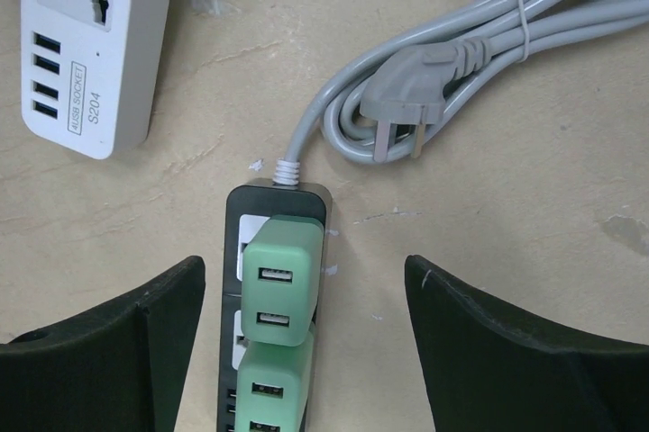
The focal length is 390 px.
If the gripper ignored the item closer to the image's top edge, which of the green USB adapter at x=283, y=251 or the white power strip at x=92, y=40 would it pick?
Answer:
The green USB adapter.
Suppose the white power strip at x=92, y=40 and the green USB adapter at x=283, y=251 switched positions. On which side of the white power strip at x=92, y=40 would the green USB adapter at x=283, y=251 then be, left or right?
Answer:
Left.
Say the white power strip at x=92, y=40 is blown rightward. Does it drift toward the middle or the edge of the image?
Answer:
The middle.
